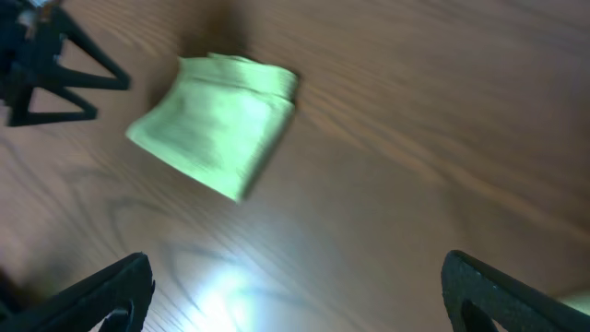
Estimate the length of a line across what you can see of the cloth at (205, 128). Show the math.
Real span ≈ 16.6 cm
Opposite edges: (181, 170), (246, 59)
Span in the image = √((246 − 181)² + (170 − 59)²) = 129 px
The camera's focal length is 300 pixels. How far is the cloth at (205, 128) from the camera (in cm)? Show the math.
Depth = focal length × real span / span in the image = 300 × 16.6 / 129 = 38.6 cm
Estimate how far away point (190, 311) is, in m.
0.34
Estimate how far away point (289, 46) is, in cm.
40.6
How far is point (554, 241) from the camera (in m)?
0.28
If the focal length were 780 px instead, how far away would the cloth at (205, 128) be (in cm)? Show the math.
Depth = focal length × real span / span in the image = 780 × 16.6 / 129 = 100.4 cm
